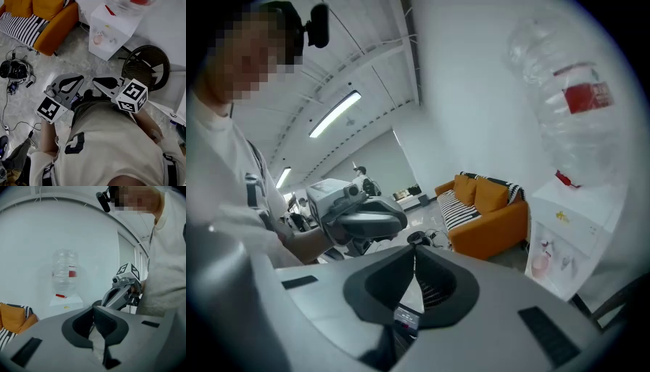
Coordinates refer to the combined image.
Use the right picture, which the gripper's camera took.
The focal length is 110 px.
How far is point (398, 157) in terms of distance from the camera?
10.017ft

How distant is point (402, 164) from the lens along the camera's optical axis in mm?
3085

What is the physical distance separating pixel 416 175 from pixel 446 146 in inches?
42.52

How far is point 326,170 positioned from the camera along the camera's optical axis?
319.9 centimetres

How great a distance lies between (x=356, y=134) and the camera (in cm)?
286.4

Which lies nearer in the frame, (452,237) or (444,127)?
(452,237)

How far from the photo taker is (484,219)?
29.15 inches

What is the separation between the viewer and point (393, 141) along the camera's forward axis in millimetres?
2976

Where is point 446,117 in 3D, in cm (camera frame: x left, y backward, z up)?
(-50.5, -158.4, 120.6)

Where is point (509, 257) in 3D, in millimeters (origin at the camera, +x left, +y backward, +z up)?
(-885, -749, -635)

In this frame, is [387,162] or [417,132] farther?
[387,162]

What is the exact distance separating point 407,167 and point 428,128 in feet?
3.98

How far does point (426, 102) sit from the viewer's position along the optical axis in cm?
215.6

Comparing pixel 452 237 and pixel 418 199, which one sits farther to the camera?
pixel 418 199

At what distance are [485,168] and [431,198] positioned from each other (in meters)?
1.95

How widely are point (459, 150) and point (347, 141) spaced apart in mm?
3233

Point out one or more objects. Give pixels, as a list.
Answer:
- cup (541, 263)
- bottle (570, 95)

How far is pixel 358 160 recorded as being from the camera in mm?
3187
